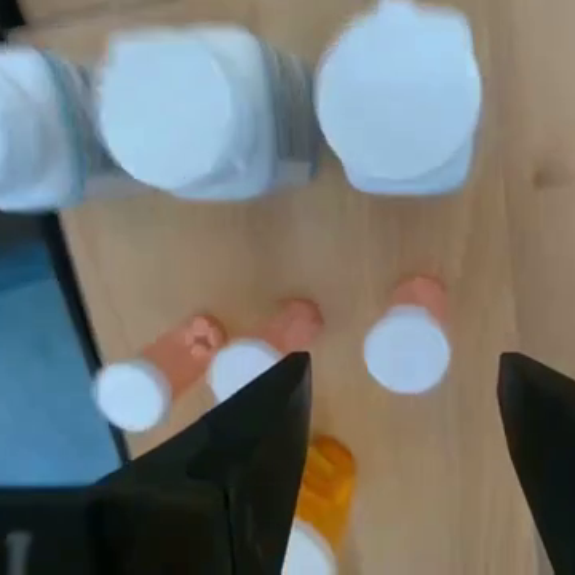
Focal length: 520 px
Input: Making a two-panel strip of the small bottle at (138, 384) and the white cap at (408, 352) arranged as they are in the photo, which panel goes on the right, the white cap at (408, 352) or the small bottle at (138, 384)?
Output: the white cap
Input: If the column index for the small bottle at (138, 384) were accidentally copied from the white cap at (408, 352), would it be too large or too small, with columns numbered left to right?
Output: too large
